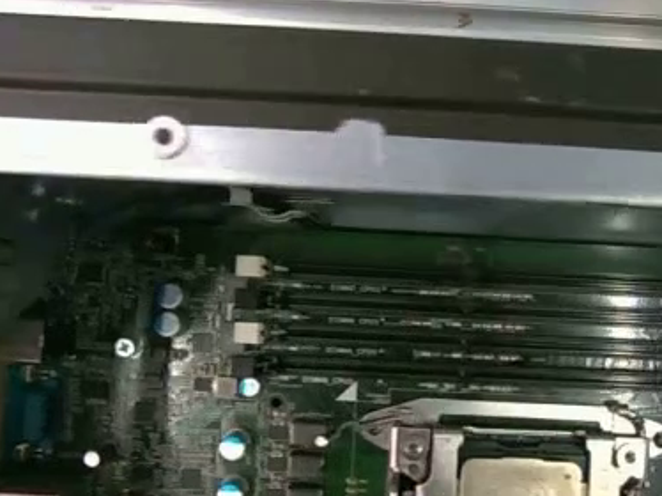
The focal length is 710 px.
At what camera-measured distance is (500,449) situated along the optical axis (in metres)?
0.221

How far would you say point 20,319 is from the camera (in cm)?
20.5

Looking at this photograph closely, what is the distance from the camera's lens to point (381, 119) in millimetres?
82

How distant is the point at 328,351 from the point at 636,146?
0.516 feet

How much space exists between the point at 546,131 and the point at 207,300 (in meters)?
0.165

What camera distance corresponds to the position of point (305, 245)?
0.230m

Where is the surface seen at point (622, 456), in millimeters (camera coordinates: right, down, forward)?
(93, 66, 218)

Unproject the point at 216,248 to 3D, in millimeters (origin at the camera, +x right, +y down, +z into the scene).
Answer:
(-37, 0, 231)

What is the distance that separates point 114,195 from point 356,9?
0.437 ft

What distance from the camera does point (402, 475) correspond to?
22.1 centimetres

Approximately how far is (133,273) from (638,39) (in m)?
0.203

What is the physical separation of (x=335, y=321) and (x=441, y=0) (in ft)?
0.420

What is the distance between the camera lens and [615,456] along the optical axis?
218 millimetres

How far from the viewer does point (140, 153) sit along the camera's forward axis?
3.26 inches

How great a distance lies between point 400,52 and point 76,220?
143 millimetres

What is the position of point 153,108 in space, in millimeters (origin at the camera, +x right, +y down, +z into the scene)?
(-21, -16, 83)

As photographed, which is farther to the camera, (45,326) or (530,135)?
(45,326)

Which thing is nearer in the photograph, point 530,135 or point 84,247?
point 530,135

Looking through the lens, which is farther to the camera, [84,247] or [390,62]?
[84,247]

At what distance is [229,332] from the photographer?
0.752 ft

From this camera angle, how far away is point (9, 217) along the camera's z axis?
0.521ft
